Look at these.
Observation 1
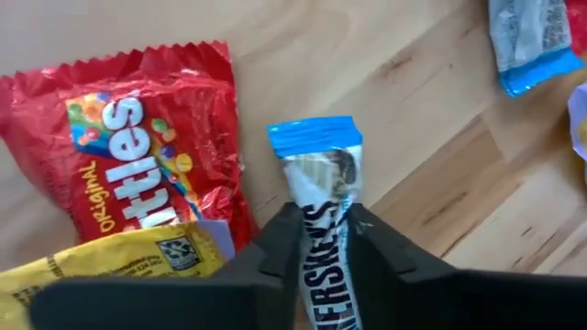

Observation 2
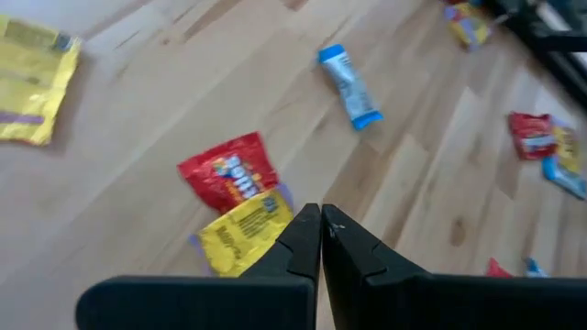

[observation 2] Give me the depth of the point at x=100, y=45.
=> 22.3cm.
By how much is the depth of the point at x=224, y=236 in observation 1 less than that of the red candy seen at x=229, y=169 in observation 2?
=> 14.4cm.
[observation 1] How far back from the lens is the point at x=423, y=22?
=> 11.7cm.
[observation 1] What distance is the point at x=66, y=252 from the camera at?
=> 7.9cm.
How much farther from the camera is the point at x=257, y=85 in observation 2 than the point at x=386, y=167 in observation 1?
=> 15.0cm.
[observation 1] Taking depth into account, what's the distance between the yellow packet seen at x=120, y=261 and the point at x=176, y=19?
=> 7.6cm.
